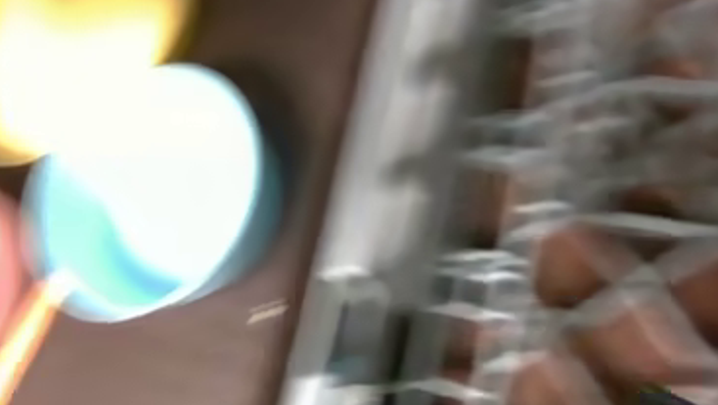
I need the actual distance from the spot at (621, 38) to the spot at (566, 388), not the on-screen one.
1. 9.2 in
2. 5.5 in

2

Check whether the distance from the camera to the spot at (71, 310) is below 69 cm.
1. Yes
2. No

1

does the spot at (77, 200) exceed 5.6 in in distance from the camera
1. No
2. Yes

2

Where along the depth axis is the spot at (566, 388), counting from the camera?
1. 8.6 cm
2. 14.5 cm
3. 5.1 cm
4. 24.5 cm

4

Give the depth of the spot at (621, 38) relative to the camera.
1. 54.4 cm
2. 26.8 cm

2

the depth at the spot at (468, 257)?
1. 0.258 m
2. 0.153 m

1

